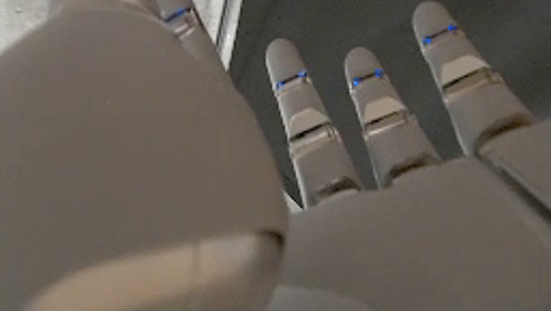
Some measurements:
(1) How far away from the viewer does the surface at (509, 16) sit? A rough figure will do. Say it as you would aloud.
Solution: fifty-one centimetres
(2) How far away from the viewer does the surface at (537, 86) sit? A rough figure will do. Say it as you would aloud.
Solution: fifty-two centimetres
(3) How far away from the viewer does the surface at (269, 5) sit? A rough figure will do. Say it as you would aloud.
Solution: eighty-four centimetres
(4) How far away from the viewer does the surface at (528, 69) sit? A rough figure will do. Say it as you would aloud.
Solution: fifty-two centimetres
(5) How far away from the viewer does the surface at (264, 82) sit? A rough figure will do. Say it as you would aloud.
Solution: ninety-one centimetres
(6) How far away from the viewer does the surface at (545, 41) sit? A rough figure will do. Say it as you would aloud.
Solution: forty-nine centimetres
(7) depth from camera for the surface at (417, 76)
A rough figure will do. Say it as you would aloud.
Solution: sixty-three centimetres
(8) Give an estimate of the distance between the surface at (269, 5) and the surface at (545, 41). A rough figure will do. Say it as you would aloud.
Solution: forty-eight centimetres
